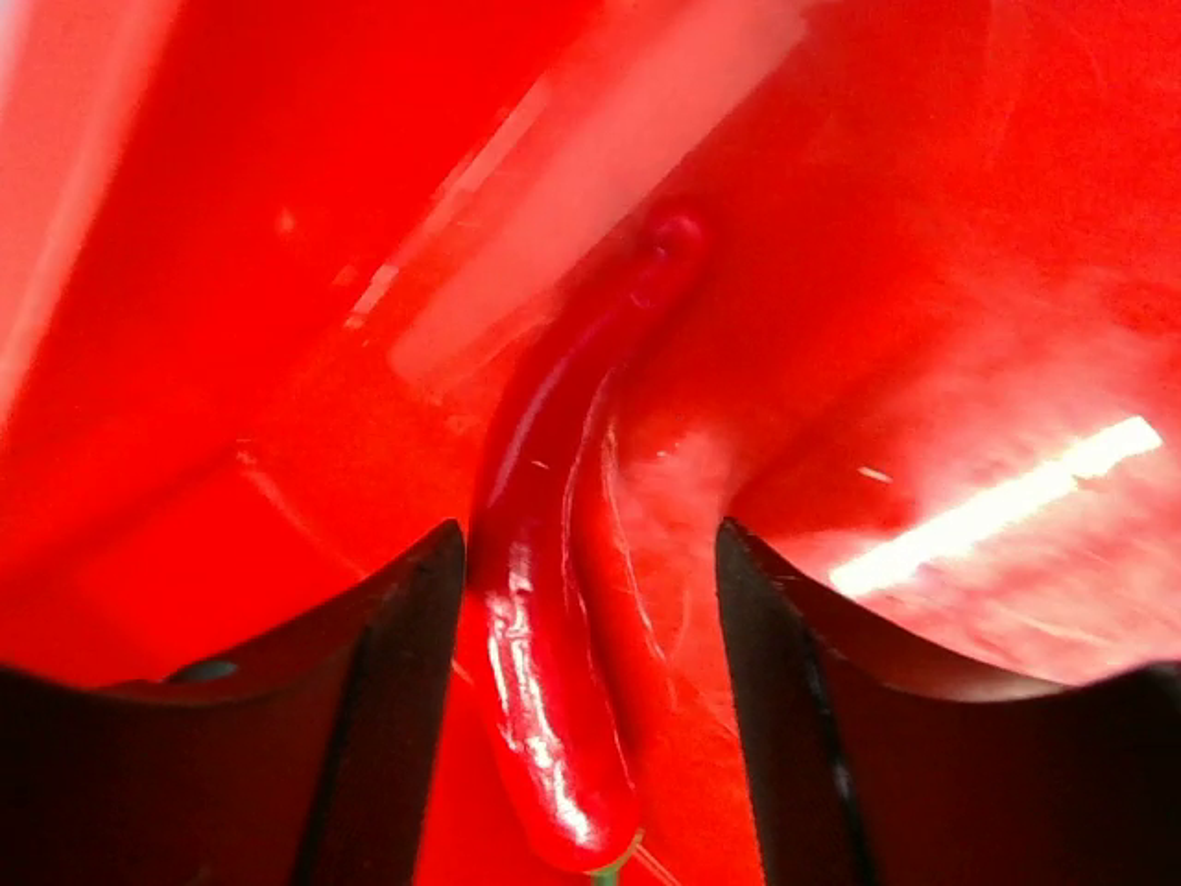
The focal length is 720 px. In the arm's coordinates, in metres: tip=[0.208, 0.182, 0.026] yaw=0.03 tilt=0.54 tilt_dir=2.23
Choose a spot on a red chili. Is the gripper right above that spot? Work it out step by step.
Red chili: at (536, 672)
Going straight down, the gripper lands at: (595, 504)
Gap right in the picture ≈ -0.008 m
Gap up in the picture ≈ -0.034 m
Picture right, in the arm's axes = (cos(yaw), sin(yaw)) = (cos(0.03), sin(0.03)) = (1.000, 0.030)
Picture up, in the arm's axes = (-sin(yaw), cos(yaw)) = (-0.030, 1.000)
Move = gap right · picture right + gap up · picture up = -0.008 · (1.000, 0.030) + (-0.034) · (-0.030, 1.000) = (-0.007, -0.034) m
New position = tip + move = (0.208, 0.182) + (-0.007, -0.034) = (0.201, 0.148) m
Distance to move = √((-0.007)² + (-0.034)²) = 0.035 m
Lined up (within 0.02 m)? 0.035 ≥ 0.02, so no
